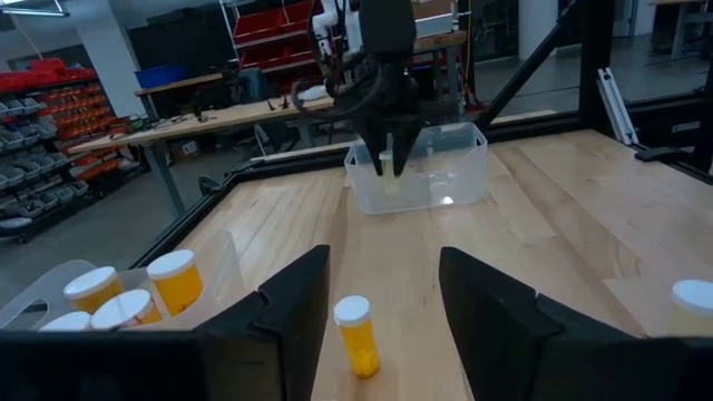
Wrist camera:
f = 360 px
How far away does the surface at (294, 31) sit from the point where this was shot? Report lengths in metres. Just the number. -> 3.26
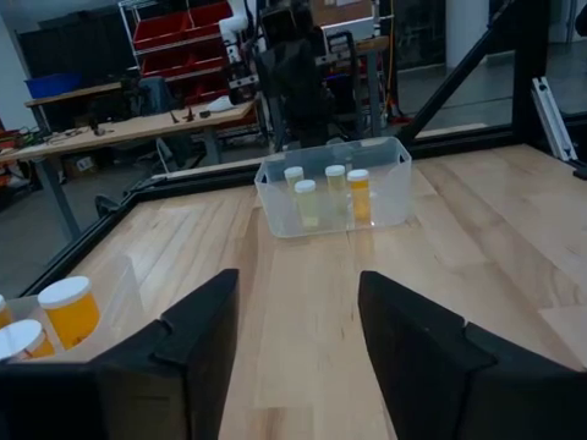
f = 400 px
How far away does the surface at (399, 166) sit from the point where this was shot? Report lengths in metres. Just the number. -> 0.48
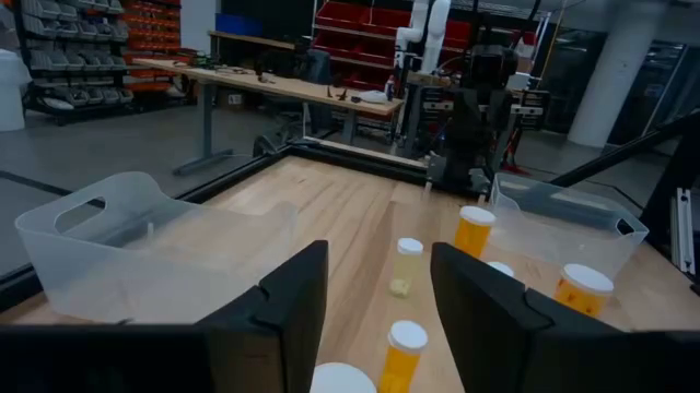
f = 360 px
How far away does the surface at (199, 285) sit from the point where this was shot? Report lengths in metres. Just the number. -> 0.25
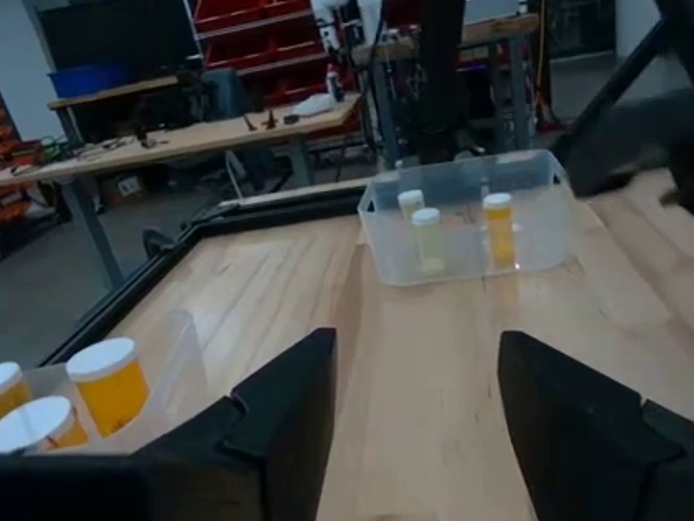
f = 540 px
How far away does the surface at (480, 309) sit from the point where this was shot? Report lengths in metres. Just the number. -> 0.46
